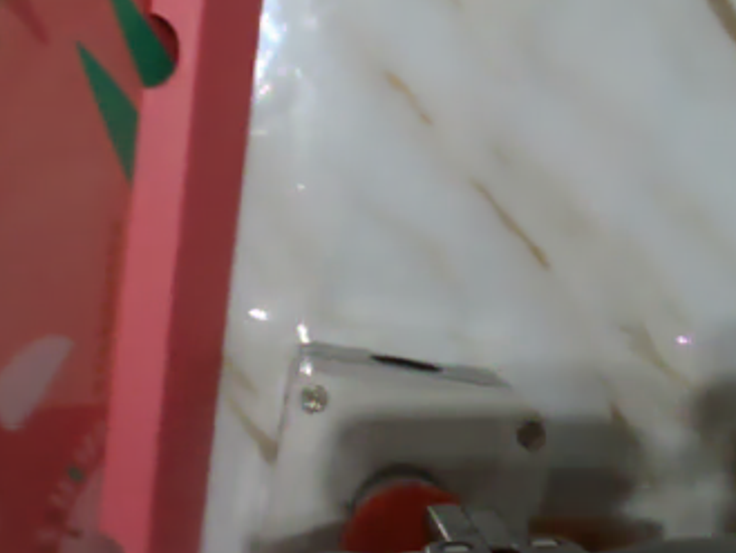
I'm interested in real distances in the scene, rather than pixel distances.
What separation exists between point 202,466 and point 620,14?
0.198m

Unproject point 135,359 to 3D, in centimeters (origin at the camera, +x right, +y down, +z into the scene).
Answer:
(-6.9, 2.5, 29.7)

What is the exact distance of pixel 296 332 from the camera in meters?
0.329

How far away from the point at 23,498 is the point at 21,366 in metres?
0.037

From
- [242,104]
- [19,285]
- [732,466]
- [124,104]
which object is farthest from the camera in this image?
[732,466]

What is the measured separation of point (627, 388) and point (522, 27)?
12.2cm

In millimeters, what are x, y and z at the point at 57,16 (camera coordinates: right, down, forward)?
(-80, -67, 256)

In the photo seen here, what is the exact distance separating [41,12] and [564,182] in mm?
171

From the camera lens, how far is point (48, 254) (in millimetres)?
264

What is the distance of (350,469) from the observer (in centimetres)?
26.3

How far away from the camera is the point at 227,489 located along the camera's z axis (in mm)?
331

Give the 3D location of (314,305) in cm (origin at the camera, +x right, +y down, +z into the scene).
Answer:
(-1.8, 0.9, 32.9)

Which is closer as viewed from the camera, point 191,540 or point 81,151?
point 81,151

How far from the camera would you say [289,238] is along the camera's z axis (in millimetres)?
327

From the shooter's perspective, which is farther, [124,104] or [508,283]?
[508,283]

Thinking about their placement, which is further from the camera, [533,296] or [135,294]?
[533,296]

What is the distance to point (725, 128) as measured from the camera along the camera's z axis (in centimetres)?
33.6

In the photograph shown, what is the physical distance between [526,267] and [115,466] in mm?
145

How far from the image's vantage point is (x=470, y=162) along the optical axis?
1.085 feet

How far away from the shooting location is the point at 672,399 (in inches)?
13.37

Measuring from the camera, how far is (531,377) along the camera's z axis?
33.6 centimetres

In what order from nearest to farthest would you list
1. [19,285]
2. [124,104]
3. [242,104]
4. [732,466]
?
[19,285] < [124,104] < [242,104] < [732,466]

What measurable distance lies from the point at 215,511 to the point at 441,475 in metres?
0.101
